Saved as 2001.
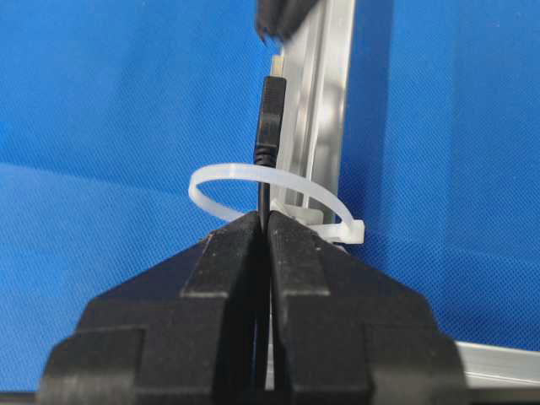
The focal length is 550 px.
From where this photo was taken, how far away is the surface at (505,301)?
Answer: ~22.2 centimeters
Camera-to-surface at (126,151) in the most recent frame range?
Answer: ~24.4 centimeters
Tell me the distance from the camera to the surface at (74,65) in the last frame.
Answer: ~26.0 centimeters
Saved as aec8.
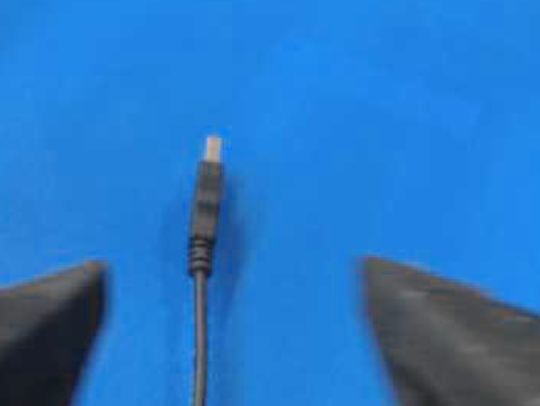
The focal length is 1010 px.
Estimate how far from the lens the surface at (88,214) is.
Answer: ~29.0 centimeters
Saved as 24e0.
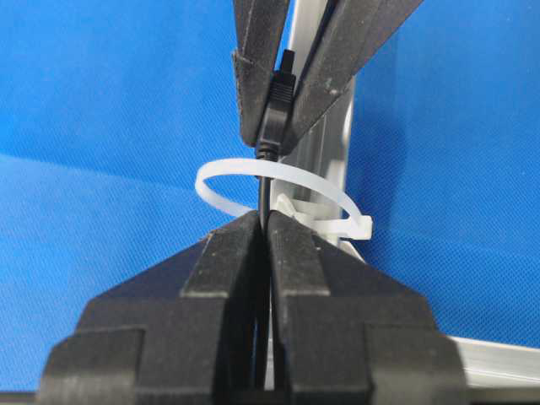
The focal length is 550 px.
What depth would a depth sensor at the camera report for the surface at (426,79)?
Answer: ~25.7 centimeters
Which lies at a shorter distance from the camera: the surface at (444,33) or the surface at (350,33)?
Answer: the surface at (350,33)
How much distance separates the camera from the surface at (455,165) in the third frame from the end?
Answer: ~24.4 centimeters
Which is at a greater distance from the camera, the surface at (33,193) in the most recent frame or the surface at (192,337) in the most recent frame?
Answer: the surface at (33,193) in the most recent frame
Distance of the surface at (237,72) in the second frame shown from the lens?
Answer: ~33.1 centimeters
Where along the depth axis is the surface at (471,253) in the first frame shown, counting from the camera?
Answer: ~22.8 centimeters
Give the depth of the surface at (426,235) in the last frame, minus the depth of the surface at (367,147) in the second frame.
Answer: -8.8 centimeters
